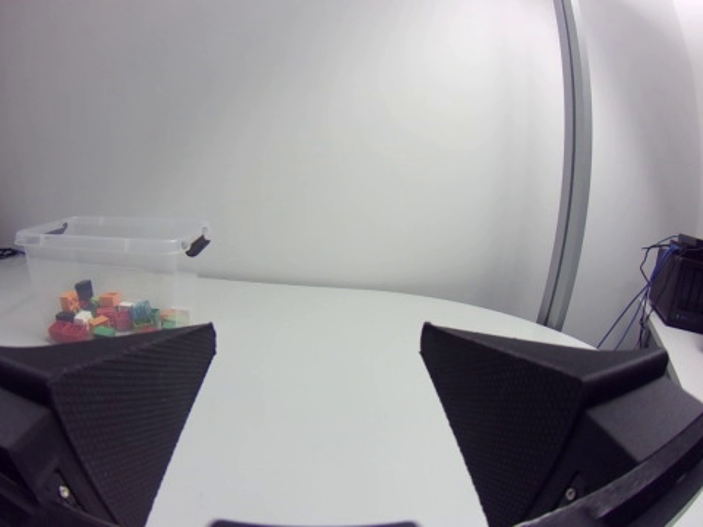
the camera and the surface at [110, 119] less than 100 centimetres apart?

Yes.

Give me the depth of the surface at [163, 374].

From the lens, the surface at [163, 374] is about 6.8 centimetres away.

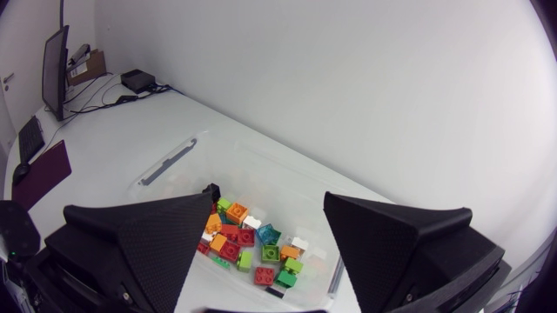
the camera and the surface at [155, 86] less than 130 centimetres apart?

Yes.

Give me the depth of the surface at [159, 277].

From the lens, the surface at [159, 277] is about 5.0 centimetres away.

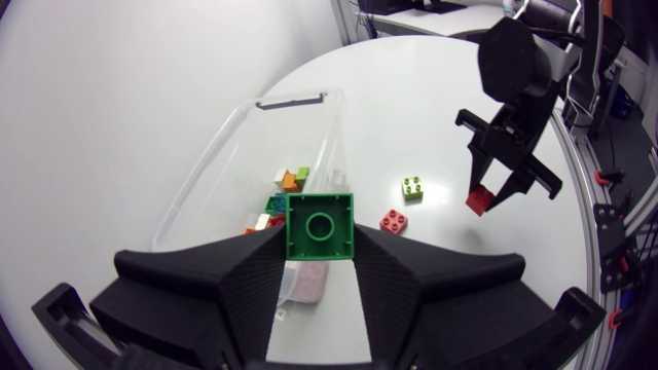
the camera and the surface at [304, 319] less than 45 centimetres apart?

Yes.

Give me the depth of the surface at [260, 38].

From the lens, the surface at [260, 38] is about 73.3 centimetres away.

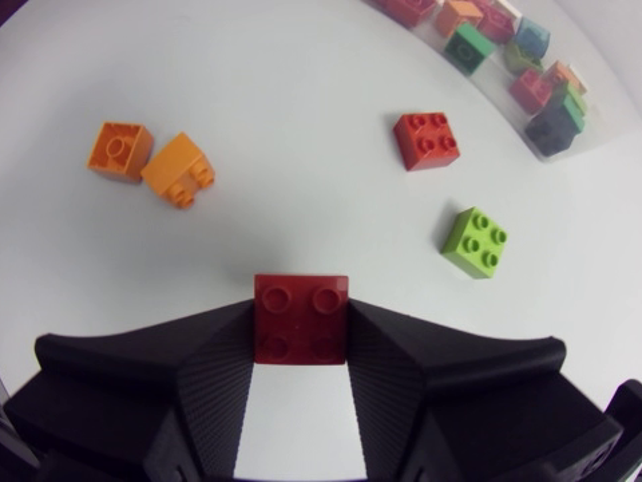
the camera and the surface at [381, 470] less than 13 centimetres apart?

Yes.

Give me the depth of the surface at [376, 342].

From the lens, the surface at [376, 342] is about 6.7 centimetres away.

